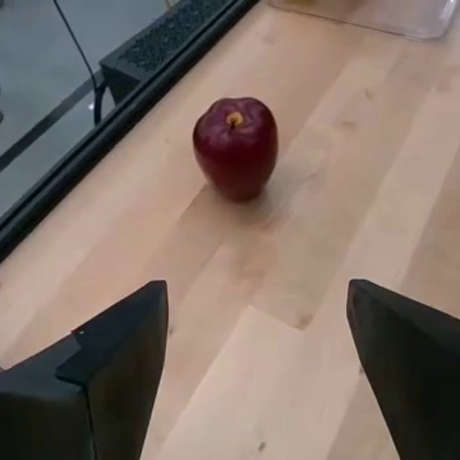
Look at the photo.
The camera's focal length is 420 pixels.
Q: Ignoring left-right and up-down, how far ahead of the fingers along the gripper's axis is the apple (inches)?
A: 8.7in
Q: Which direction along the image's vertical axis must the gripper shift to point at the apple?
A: up
